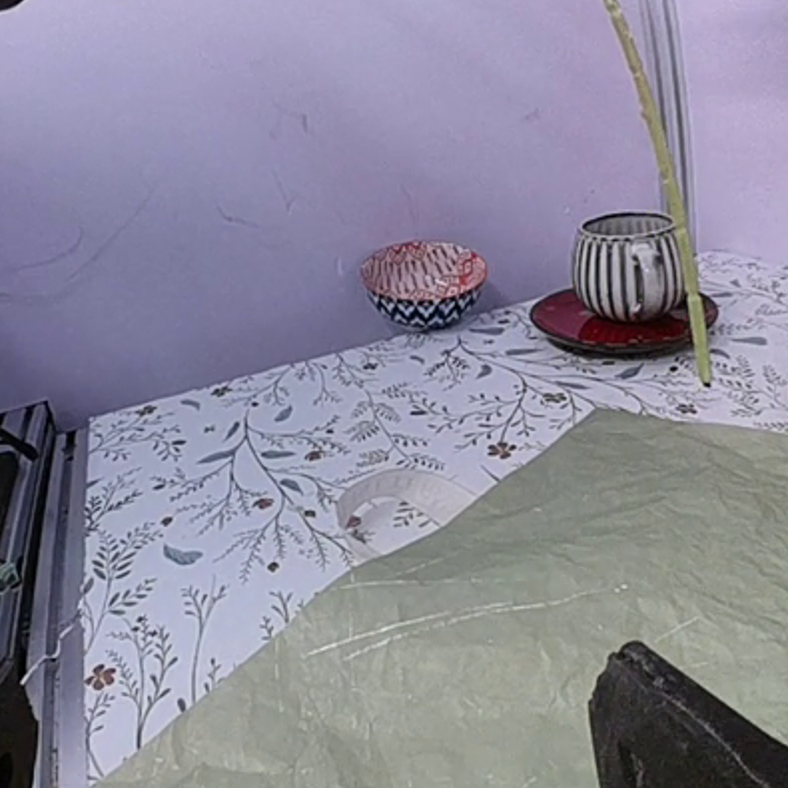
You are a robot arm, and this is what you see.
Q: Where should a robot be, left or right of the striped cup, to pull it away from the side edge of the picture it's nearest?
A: left
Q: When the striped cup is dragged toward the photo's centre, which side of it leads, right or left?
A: left
